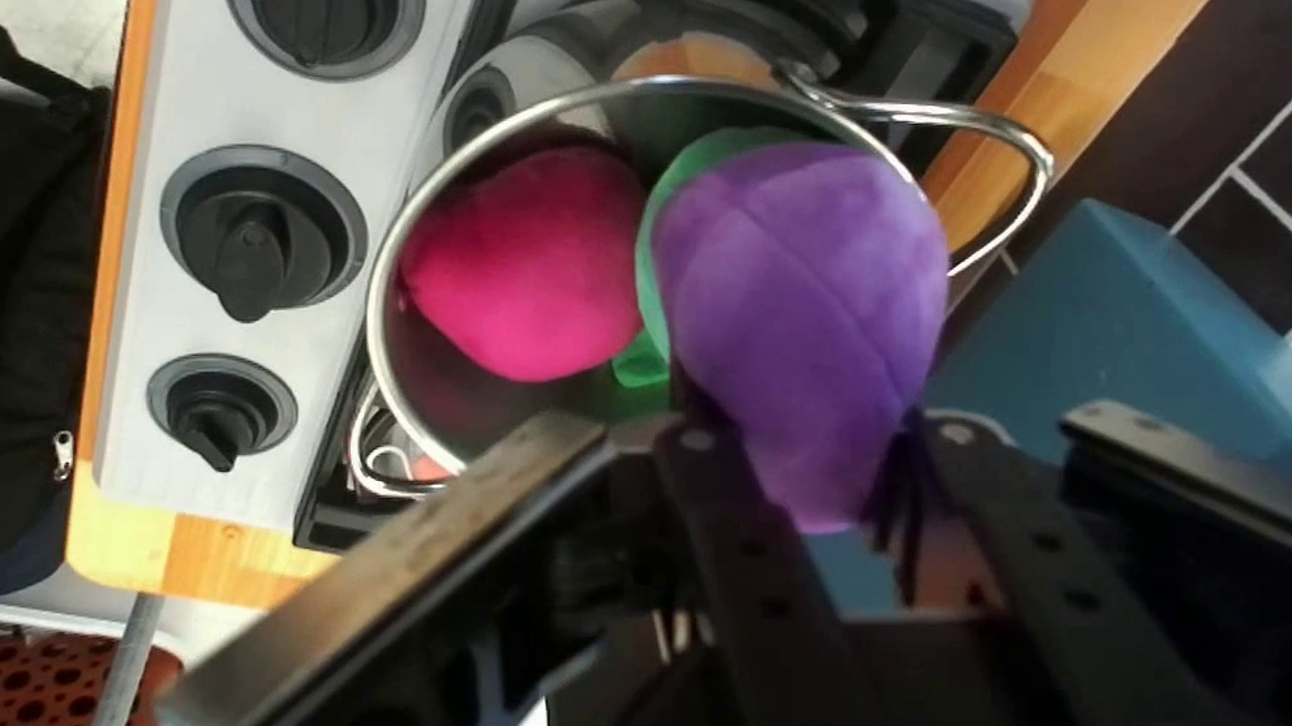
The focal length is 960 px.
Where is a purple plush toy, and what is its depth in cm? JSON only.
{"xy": [798, 291], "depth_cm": 13.3}
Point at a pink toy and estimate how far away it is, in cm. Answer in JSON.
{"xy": [528, 265], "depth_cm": 22.8}
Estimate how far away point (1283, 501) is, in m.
0.11
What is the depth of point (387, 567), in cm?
9.9
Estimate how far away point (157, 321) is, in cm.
30.8
